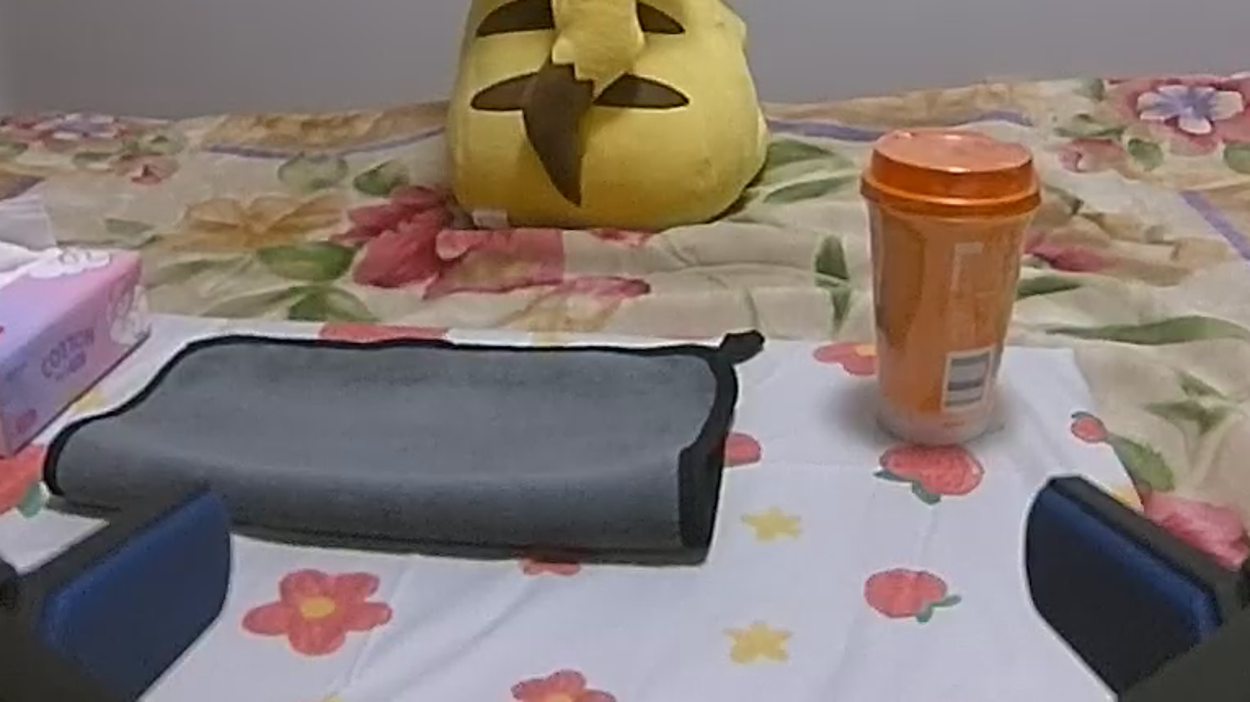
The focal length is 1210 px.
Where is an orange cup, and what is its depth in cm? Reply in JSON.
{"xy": [950, 199], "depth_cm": 50.1}
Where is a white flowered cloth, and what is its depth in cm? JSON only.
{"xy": [859, 657], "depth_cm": 40.1}
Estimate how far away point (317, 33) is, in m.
1.935
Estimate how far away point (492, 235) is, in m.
0.849
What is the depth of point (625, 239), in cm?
85.0
